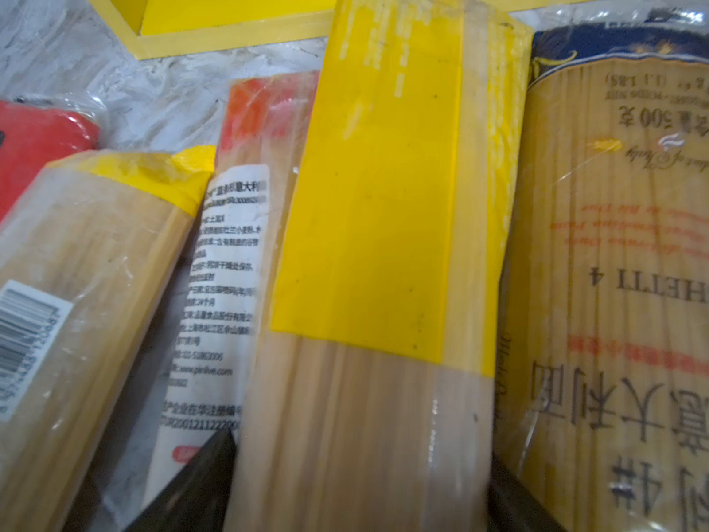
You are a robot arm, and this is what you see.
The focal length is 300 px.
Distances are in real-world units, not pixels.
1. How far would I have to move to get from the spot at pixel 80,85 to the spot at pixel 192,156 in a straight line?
12.6 cm.
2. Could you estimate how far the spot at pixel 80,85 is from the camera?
18.8 cm.
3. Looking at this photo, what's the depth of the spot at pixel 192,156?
13.7 cm.
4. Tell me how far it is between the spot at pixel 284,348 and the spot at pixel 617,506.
8.8 cm.
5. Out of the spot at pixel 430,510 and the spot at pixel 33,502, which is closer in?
The spot at pixel 430,510.
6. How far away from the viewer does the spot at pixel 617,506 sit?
7.0 cm.
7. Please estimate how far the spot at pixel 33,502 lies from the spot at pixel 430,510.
12.8 cm.
